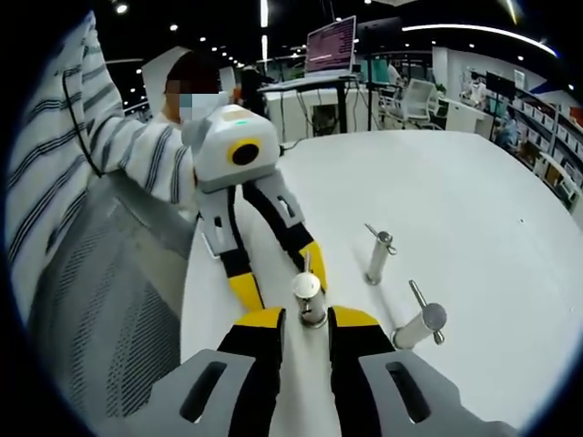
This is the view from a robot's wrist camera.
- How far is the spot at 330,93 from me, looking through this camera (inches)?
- Around 64.8 in.
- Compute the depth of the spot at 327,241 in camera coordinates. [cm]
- About 23.1 cm from the camera.
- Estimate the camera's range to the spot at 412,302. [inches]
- 6.2 in, roughly.
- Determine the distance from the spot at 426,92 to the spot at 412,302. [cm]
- My estimate is 253.9 cm.
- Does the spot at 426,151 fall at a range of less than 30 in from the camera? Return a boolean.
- true
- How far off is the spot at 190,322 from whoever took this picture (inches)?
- 6.5 in, roughly.
